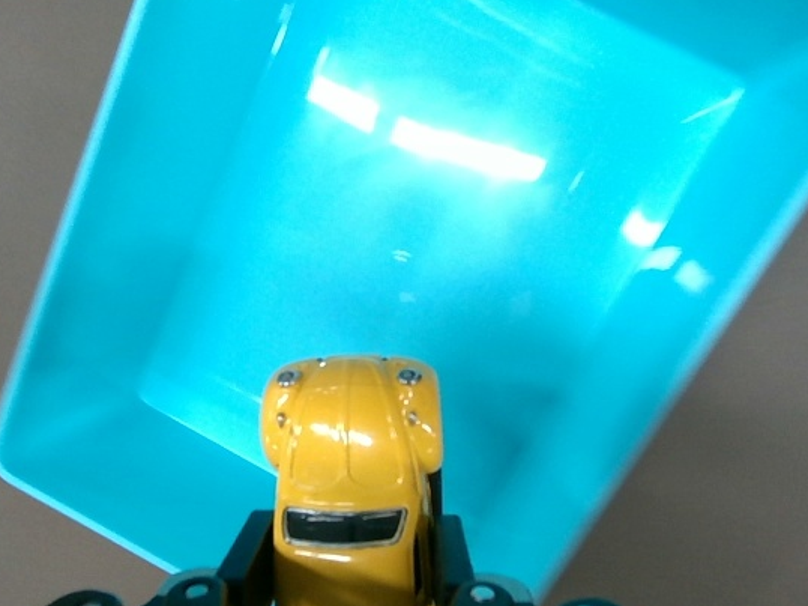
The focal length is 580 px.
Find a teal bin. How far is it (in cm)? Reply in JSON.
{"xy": [524, 185], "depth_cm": 30.1}
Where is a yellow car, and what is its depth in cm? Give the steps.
Pixel: (350, 423)
Opposite edges: (275, 528), (428, 528)
Apparent span = 428 - 275 = 153 px
Real span ≈ 3.8 cm
Depth = focal length · real span / apparent span = 580 · 3.8 / 153 = 14.4 cm
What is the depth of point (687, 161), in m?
0.28
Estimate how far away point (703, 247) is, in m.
0.24
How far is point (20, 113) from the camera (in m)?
0.33
